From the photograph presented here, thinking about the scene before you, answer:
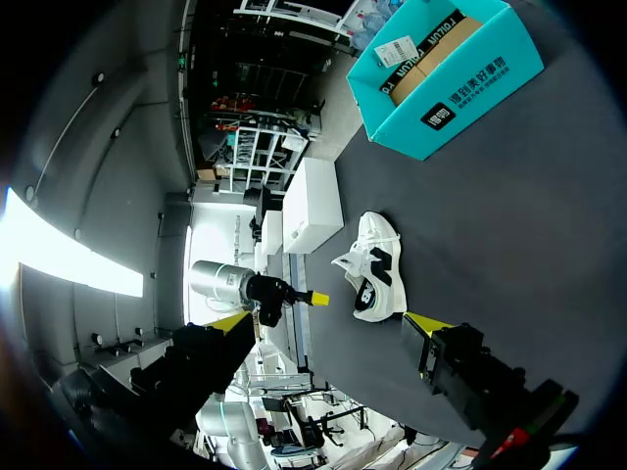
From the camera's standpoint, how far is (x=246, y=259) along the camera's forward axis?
14.055 ft

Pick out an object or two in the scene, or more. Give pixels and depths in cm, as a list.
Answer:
- shoe [374, 267]: 46.8 cm

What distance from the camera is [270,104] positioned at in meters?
3.051

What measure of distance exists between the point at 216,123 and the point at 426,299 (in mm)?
3776

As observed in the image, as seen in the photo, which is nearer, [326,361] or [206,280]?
[206,280]

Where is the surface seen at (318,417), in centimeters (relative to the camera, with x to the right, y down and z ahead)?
(-17.9, 331.3, 279.8)

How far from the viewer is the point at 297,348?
1.333 metres

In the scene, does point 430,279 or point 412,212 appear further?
point 412,212

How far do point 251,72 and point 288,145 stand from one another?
2.886 meters

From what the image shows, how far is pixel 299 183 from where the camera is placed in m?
0.861

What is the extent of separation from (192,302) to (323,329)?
4.565 meters

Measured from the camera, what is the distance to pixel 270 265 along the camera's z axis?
7.402ft

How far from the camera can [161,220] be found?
12.775ft

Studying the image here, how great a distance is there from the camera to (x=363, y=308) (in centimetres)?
46.6

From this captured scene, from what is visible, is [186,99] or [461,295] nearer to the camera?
[461,295]

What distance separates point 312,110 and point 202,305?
4.836 metres

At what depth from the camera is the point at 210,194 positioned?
185.51 inches

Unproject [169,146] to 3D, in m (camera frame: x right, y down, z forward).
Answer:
(-3.115, -1.861, 2.830)
